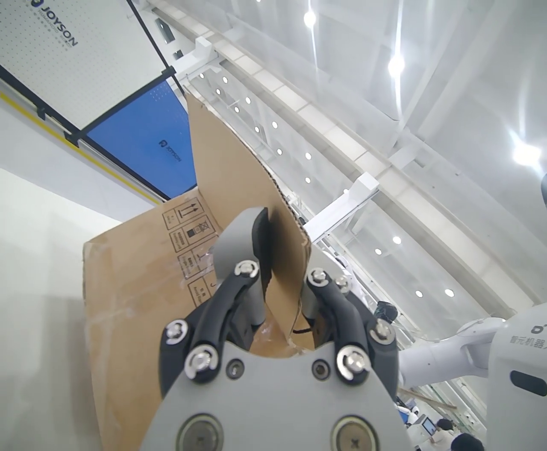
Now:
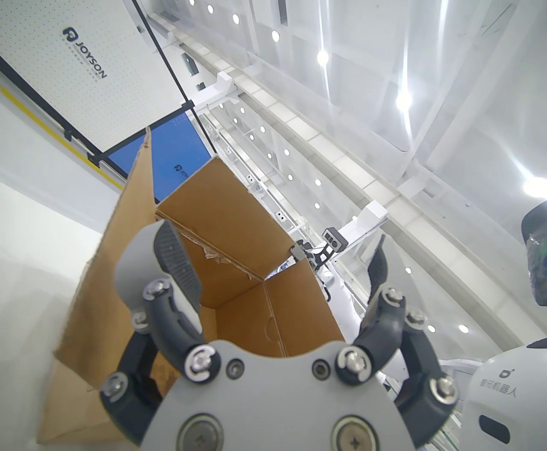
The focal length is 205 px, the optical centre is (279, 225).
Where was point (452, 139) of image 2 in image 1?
[444, 106]
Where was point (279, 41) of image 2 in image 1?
[261, 1]
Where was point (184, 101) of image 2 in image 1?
[165, 67]
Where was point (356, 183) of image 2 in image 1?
[347, 155]
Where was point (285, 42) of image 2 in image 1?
[268, 2]
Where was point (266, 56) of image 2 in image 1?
[248, 17]
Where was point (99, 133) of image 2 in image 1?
[74, 109]
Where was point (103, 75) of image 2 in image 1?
[74, 42]
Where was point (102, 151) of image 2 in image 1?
[80, 128]
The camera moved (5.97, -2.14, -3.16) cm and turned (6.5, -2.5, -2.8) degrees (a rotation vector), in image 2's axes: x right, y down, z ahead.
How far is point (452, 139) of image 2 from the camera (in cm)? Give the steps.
In image 1: (444, 106)
Lens distortion: too large to triangulate
Estimated depth ~ 520.1 cm
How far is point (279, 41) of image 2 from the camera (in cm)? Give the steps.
In image 1: (261, 1)
Lens distortion: too large to triangulate
Estimated depth ~ 705.8 cm
